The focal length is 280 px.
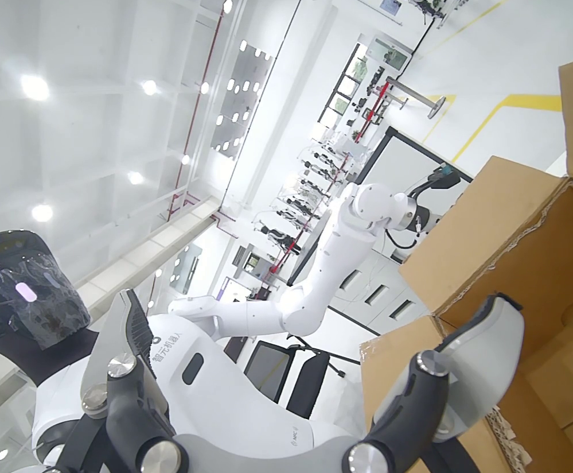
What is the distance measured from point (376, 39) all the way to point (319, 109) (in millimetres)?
1437

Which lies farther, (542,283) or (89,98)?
(89,98)

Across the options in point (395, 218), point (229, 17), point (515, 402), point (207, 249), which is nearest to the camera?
point (515, 402)

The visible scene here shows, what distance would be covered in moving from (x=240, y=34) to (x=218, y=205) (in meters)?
3.285

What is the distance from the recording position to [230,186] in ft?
20.542

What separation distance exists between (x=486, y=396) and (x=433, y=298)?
0.381 m

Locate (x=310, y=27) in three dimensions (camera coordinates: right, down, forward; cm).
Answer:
(41.0, -358.9, 507.9)

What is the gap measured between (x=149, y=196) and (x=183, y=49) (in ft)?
8.186

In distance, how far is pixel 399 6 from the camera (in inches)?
188.78

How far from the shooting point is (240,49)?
5388 millimetres

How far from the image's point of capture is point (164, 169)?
5211 mm

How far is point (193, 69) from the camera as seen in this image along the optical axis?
15.981 ft

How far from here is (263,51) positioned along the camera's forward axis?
5.346 metres

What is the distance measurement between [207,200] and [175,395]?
626.9 centimetres

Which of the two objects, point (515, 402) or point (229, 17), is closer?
point (515, 402)

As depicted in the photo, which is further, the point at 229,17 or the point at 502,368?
the point at 229,17

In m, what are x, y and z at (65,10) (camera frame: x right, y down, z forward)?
(-2.332, -2.404, 2.840)

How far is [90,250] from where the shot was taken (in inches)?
172.54

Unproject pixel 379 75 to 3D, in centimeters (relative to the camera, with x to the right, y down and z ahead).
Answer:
(162.6, -279.1, 518.8)

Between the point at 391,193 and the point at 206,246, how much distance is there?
5.889m

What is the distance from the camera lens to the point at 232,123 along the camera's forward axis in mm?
5854

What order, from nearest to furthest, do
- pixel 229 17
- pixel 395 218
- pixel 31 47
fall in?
pixel 395 218 → pixel 31 47 → pixel 229 17

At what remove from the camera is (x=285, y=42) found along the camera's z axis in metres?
5.224
